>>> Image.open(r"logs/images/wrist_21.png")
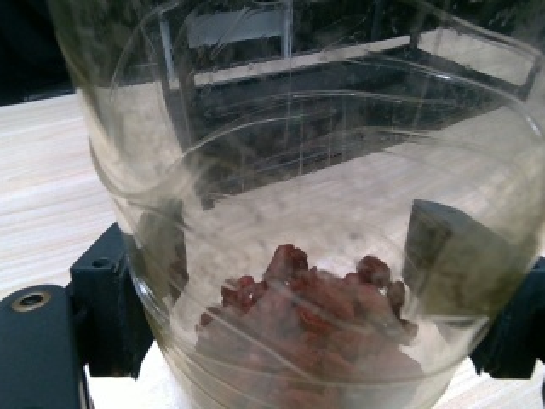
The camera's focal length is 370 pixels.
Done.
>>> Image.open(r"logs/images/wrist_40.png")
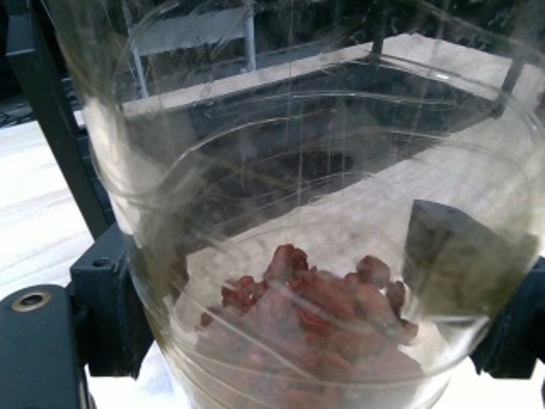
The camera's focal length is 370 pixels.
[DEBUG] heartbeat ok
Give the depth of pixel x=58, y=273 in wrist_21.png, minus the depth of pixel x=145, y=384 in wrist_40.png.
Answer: 51 millimeters.
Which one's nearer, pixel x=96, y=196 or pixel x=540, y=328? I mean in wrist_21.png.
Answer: Pixel x=540, y=328.
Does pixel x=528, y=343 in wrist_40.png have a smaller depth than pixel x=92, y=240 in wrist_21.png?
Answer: Yep.
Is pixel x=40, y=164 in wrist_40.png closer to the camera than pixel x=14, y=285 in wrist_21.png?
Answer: Nope.
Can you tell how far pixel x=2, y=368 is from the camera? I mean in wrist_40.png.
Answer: Approximately 51 millimeters.
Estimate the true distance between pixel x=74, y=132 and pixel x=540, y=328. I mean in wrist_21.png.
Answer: Approximately 411 millimeters.
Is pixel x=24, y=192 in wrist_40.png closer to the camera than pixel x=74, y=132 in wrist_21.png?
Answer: Yep.
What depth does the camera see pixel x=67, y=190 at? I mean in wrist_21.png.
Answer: Approximately 297 millimeters.
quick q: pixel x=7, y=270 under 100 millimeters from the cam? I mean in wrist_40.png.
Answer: Nope.
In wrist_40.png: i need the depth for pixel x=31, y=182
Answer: Approximately 311 millimeters.
